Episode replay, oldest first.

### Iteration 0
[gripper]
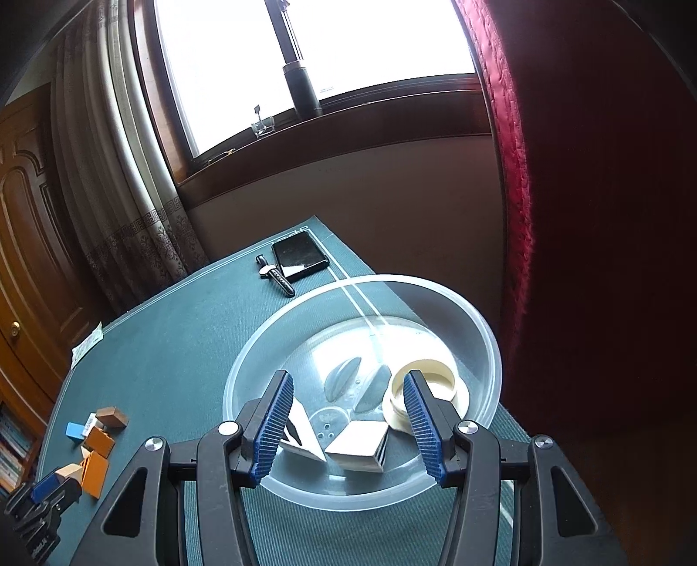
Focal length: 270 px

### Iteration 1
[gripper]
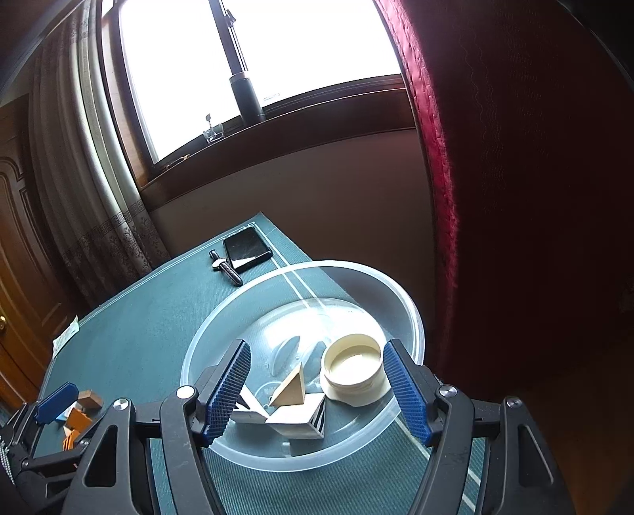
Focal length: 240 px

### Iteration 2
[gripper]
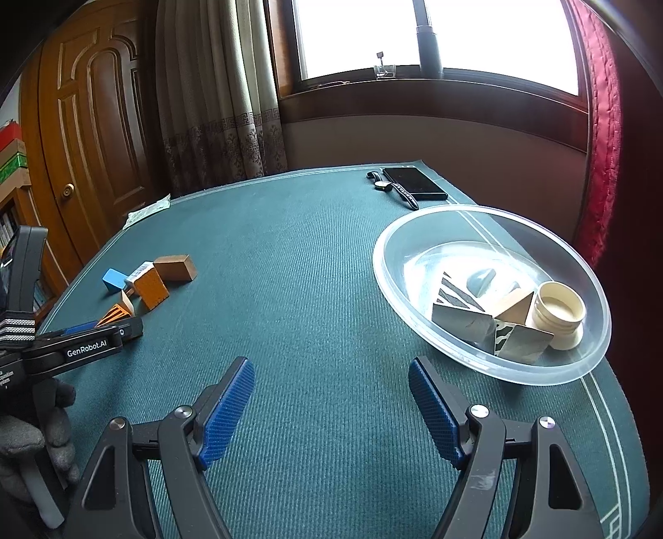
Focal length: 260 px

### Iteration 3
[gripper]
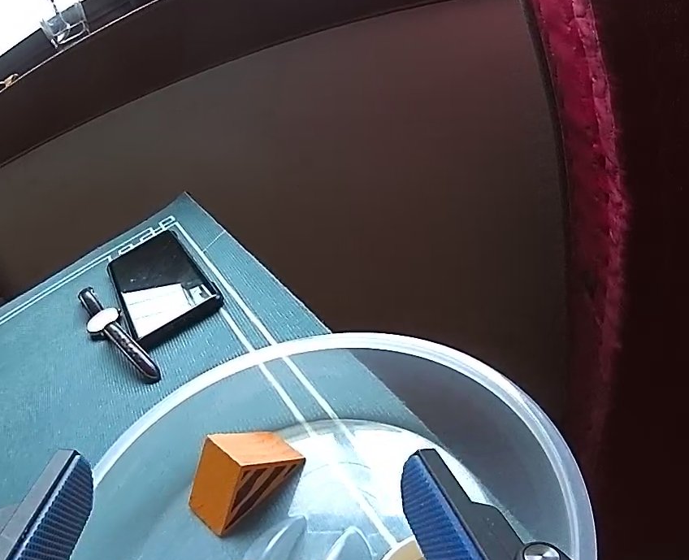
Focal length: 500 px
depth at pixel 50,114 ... 62.6 centimeters
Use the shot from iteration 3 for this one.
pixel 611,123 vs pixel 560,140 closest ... Pixel 611,123
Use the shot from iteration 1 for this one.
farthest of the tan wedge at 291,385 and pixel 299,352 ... Pixel 299,352
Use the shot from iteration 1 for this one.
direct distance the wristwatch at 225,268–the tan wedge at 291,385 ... 27.1 centimeters
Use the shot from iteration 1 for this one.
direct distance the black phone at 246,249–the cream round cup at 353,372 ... 32.5 centimeters
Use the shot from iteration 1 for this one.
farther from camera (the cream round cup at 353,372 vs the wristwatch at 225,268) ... The wristwatch
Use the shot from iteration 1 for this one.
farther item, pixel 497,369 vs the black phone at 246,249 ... Pixel 497,369
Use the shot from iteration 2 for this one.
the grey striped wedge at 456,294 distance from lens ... 15.8 centimeters
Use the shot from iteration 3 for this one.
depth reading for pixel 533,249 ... 68.7 centimeters
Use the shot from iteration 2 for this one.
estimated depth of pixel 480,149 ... 51.8 centimeters
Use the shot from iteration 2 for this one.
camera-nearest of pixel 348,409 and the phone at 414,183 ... Pixel 348,409
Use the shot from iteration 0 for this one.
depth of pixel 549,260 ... 33.5 centimeters
